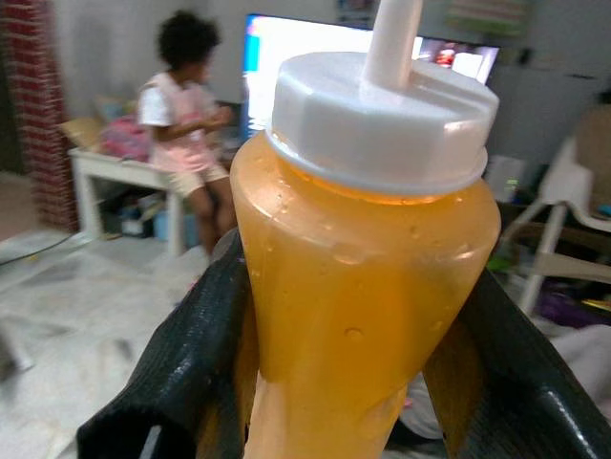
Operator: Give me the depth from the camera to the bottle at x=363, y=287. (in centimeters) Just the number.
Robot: 5.7
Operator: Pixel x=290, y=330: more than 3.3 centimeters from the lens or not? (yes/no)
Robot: Yes.
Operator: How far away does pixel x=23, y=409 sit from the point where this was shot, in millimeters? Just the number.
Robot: 964
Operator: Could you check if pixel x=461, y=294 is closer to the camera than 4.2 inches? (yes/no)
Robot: Yes.
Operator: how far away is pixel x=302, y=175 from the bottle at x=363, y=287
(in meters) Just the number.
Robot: 0.019
